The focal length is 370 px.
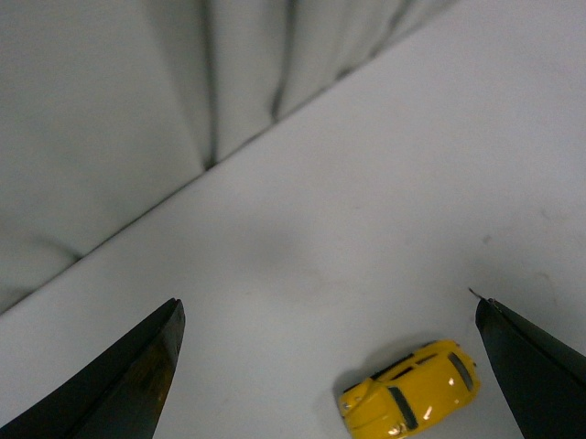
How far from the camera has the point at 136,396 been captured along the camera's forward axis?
2.96 inches

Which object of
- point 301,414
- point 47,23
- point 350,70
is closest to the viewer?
point 47,23

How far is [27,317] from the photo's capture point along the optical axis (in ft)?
0.920

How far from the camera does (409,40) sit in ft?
1.386

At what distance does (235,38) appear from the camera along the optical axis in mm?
226

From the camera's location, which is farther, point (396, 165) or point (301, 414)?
point (396, 165)

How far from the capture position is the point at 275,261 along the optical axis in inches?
12.20

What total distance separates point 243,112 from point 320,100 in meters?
0.111

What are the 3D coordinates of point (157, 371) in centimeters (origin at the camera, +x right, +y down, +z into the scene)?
(-3.1, 3.4, 8.3)

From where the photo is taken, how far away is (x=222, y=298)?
296mm

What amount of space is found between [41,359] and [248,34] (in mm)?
276

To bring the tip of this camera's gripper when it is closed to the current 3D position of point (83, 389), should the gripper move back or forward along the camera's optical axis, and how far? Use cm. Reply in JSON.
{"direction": "back", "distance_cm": 3.6}

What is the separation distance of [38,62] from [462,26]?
0.455 metres

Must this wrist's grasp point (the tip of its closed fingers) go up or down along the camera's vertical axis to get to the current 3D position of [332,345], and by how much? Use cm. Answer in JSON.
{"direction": "down", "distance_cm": 7.2}

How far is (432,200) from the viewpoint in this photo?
33.8 cm

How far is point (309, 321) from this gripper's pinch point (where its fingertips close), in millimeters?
198

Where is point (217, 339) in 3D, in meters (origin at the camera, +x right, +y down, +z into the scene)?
(-0.058, 0.089, 0.283)

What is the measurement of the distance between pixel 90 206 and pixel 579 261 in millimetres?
396

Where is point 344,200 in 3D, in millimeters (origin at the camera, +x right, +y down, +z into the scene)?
(48, -22, 336)

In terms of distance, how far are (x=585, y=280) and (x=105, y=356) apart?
36.8 centimetres

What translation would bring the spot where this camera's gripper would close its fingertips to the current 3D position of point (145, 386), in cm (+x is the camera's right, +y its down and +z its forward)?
(-4.1, 1.4, -2.3)

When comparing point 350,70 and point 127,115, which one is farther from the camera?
point 350,70

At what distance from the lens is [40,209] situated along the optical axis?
0.717ft

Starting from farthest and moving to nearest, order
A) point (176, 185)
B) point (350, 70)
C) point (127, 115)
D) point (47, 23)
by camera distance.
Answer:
1. point (350, 70)
2. point (176, 185)
3. point (127, 115)
4. point (47, 23)

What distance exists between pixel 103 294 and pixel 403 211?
26.5 cm

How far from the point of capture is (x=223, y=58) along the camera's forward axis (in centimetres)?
23.2

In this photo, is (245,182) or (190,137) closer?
(190,137)
